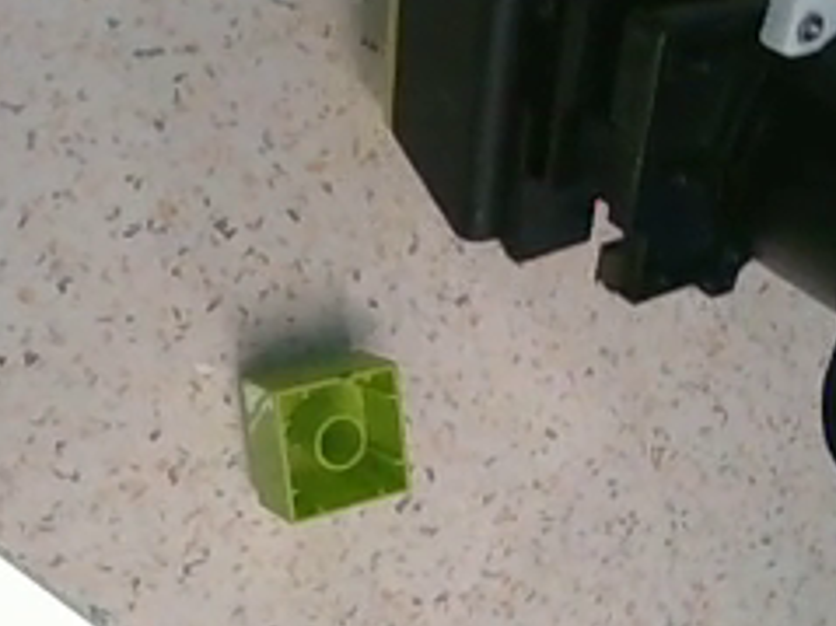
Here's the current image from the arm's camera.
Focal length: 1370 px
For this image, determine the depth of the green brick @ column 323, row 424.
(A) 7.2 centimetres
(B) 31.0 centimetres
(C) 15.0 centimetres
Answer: (B) 31.0 centimetres
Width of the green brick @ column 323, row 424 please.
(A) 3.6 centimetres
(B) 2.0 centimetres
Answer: (A) 3.6 centimetres
